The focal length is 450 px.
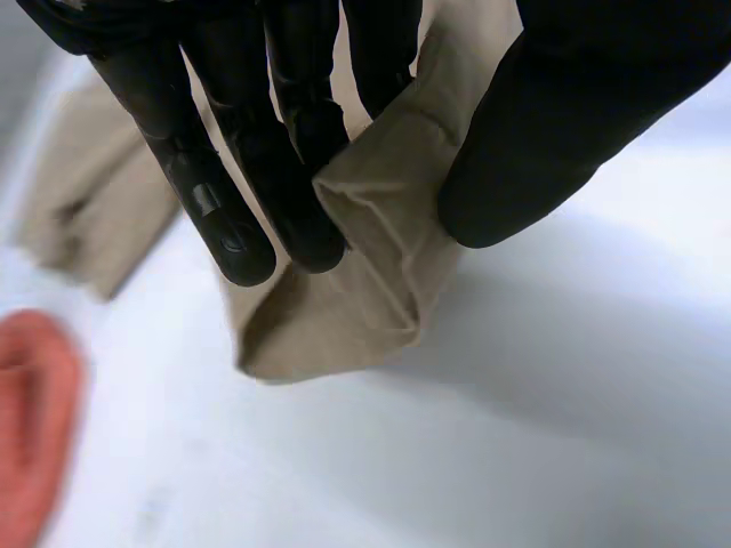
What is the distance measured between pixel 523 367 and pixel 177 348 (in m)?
0.225

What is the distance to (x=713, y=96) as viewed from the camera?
0.182 m

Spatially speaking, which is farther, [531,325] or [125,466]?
[125,466]

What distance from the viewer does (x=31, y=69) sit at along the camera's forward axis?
651mm

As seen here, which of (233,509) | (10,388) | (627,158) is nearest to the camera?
(627,158)

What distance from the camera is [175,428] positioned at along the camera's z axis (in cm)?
27.9

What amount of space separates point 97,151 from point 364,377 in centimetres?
40.6

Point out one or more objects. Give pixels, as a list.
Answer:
- leg hem (344,331)

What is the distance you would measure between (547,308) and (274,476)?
160 millimetres

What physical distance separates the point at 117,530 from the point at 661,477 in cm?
30.2

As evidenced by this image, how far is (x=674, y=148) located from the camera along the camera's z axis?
0.613 feet

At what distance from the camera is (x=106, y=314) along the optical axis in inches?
14.32

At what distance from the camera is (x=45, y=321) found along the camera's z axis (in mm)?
385

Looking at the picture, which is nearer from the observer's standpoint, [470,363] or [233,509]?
[470,363]

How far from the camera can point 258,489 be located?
0.235 meters

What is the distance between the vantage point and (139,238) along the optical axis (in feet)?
1.196

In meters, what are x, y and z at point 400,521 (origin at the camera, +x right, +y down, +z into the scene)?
(0.015, 0.105, 0.193)

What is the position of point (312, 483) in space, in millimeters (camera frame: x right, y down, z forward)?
(-27, 102, 220)
